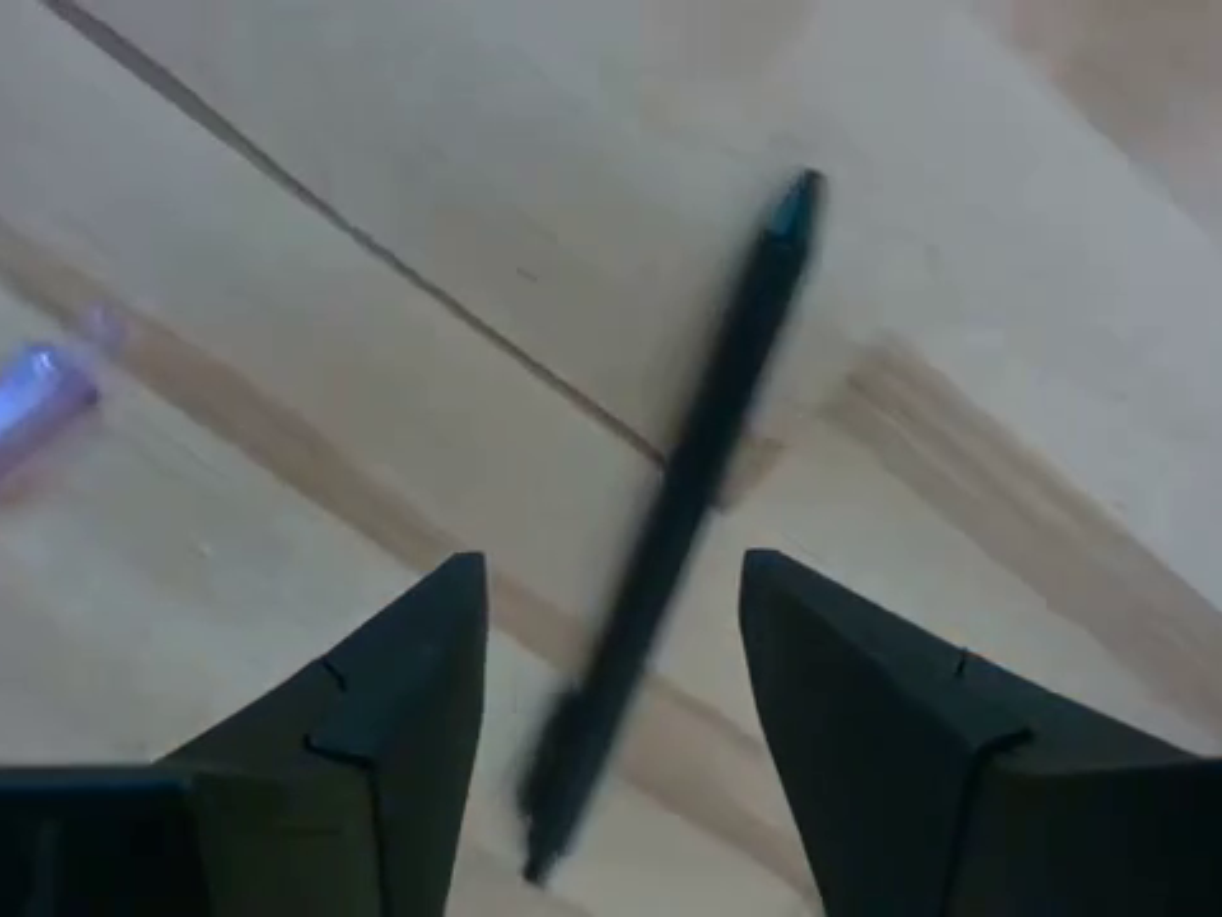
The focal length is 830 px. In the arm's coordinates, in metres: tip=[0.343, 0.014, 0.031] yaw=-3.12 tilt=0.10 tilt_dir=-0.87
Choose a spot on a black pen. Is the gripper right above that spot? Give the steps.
Black pen: at (673, 513)
Spot straight below the gripper: (625, 490)
Error right in the image ≈ 0.009 m
Error up in the image ≈ -0.004 m
Image right, in the arm's axes = (cos(yaw), sin(yaw)) = (cos(-3.12), sin(-3.12)) = (-1.000, -0.022)
Image up, in the arm's axes = (-sin(yaw), cos(yaw)) = (0.022, -1.000)
Move = error right · image right + error up · image up = 0.009 · (-1.000, -0.022) + (-0.004) · (0.022, -1.000) = (-0.009, 0.004) m
Target = tip + move = (0.343, 0.014) + (-0.009, 0.004) = (0.334, 0.018) m
Length of the move = √((-0.009)² + 0.004²) = 0.010 m
Lined up (within 0.02 m)? 0.010 < 0.02, so yes
